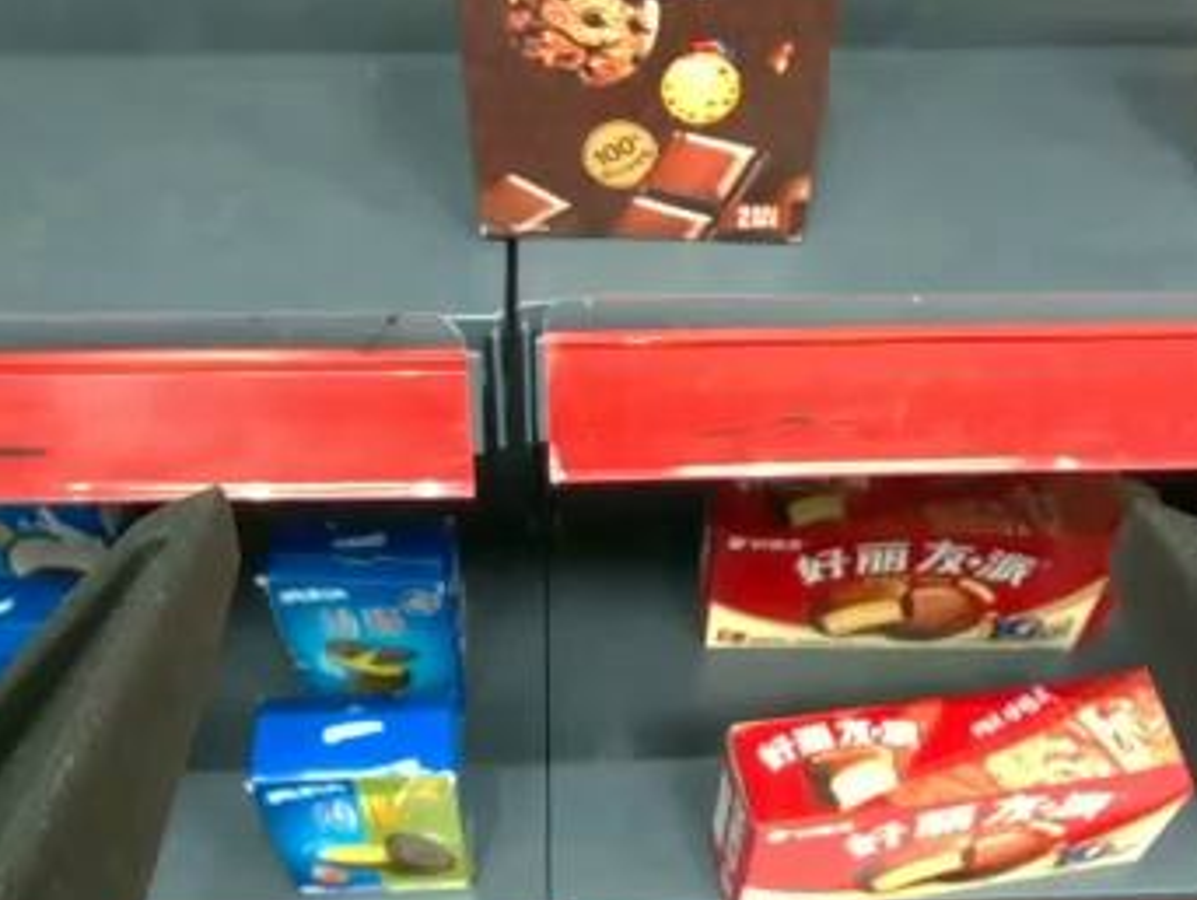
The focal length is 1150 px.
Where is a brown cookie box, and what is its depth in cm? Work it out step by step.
Position in the image: (642, 78)
Opposite edges: (467, 89), (827, 89)
Apparent size = 827 − 467 = 360 px
Actual size ≈ 9.1 cm
Depth = focal length × actual size / apparent size = 1150 × 9.1 / 360 = 29.1 cm
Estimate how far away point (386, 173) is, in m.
0.351
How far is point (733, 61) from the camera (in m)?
0.280
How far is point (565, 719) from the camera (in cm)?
67.3
